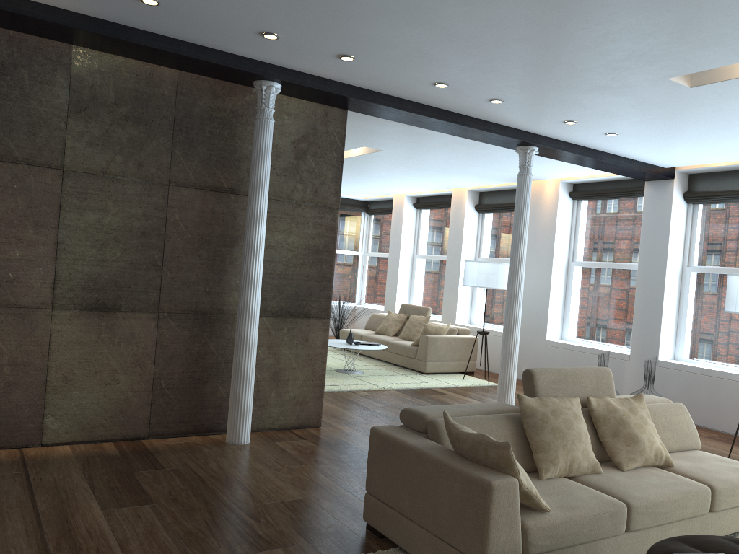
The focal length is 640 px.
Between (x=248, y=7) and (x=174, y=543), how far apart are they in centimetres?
307

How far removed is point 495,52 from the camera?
4.28 m

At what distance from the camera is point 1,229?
441 cm

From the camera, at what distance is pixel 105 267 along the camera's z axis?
4.78 meters

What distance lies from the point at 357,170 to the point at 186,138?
16.6 feet

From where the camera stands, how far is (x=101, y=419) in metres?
4.83

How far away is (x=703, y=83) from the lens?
15.1 ft

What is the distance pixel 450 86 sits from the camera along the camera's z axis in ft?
16.9

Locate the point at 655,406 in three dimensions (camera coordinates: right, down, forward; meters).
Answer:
(2.03, 0.92, 4.53)

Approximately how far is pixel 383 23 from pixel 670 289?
561 cm

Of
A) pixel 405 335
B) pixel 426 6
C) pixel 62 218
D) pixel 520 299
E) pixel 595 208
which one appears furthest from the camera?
pixel 405 335

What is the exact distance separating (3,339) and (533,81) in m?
4.26

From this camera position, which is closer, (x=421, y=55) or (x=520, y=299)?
(x=421, y=55)

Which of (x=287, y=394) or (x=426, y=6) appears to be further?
(x=287, y=394)

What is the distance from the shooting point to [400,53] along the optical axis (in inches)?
175

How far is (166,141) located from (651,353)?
6185 millimetres

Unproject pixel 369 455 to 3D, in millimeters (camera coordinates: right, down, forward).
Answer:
(-2, 1012, 3627)

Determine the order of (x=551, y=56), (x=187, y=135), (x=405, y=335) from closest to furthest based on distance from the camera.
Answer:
(x=551, y=56), (x=187, y=135), (x=405, y=335)

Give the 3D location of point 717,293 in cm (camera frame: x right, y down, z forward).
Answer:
(414, 19, 760)

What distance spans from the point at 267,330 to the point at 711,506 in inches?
138

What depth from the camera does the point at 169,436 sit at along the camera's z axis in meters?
5.11

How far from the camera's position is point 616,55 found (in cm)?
416
